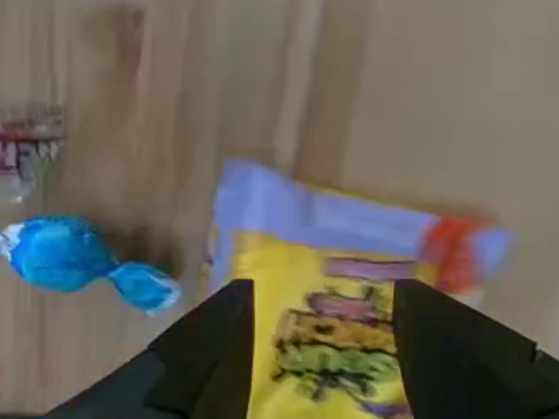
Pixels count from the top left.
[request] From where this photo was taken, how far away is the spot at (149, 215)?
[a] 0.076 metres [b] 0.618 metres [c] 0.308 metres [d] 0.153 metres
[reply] [d]
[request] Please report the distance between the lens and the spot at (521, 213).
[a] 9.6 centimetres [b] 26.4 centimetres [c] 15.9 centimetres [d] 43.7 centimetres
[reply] [c]
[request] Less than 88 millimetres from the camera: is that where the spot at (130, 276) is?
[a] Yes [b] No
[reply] [b]
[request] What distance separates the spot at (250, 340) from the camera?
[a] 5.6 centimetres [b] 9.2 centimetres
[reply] [b]
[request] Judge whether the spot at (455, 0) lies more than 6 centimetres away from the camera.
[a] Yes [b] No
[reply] [a]
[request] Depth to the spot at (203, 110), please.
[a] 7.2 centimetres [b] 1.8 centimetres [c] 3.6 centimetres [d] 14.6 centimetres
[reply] [d]
